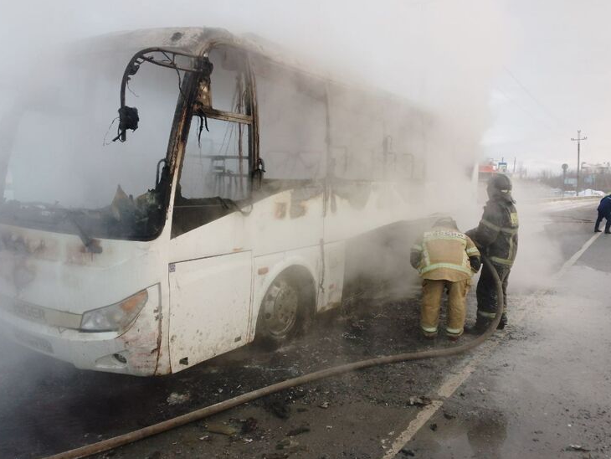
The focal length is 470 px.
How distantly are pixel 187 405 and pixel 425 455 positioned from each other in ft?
5.56

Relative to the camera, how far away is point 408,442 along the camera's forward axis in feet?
9.80

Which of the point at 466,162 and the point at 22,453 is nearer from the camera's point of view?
the point at 22,453

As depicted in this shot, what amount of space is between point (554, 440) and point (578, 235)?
513 inches

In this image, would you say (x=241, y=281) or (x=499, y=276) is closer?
(x=241, y=281)

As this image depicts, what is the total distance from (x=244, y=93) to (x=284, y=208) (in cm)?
104

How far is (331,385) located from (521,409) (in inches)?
56.4

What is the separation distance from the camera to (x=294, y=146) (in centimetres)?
450

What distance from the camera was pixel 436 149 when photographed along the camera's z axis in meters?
7.34

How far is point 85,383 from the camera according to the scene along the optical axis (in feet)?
12.2

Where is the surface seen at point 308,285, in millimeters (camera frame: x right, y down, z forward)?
(29, 547, 4630)

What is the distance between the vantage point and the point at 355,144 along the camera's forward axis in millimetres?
5296

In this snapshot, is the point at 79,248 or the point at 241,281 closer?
the point at 79,248

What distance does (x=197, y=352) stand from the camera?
3.40m

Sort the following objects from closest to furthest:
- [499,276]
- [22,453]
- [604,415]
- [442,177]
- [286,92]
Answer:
[22,453]
[604,415]
[286,92]
[499,276]
[442,177]

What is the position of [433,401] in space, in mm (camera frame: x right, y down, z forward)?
(971, 1299, 3534)

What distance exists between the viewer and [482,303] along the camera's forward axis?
209 inches

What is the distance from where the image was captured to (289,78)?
14.1 feet

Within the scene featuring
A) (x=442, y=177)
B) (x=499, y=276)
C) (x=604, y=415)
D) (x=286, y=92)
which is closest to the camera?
(x=604, y=415)

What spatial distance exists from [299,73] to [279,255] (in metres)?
1.72

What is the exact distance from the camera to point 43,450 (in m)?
2.86

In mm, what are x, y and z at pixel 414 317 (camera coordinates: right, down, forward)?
(1336, 1069, 5737)

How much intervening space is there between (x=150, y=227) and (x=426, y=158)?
501cm
